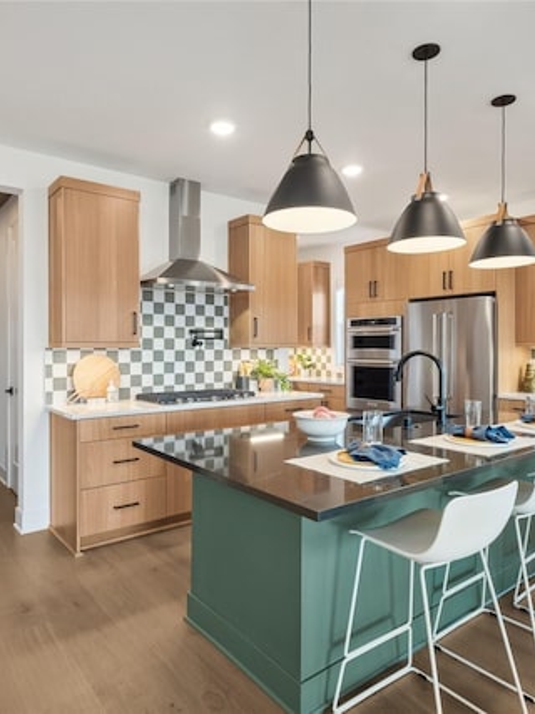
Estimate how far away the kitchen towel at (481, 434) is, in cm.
219.5
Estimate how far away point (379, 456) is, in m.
1.779
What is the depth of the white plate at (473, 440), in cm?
214.3
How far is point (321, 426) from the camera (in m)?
2.291
